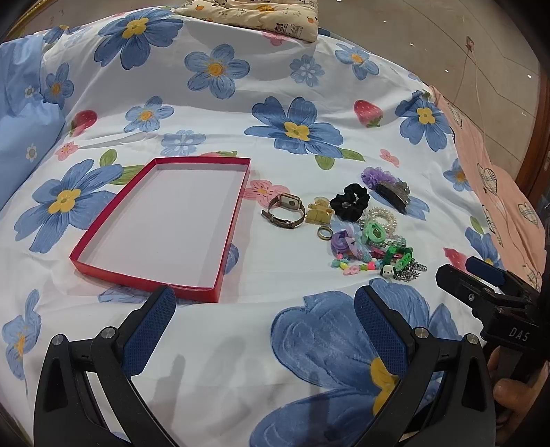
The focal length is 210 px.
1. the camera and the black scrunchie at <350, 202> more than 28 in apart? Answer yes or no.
No
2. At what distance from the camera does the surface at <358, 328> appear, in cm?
Close to 17.9 cm.
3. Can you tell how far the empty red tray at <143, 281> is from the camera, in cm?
Close to 17.8 cm.
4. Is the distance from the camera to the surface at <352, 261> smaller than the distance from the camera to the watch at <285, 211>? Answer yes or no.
Yes
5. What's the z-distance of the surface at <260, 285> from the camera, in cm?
Approximately 22.4 cm.
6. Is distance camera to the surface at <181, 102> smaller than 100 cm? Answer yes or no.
Yes
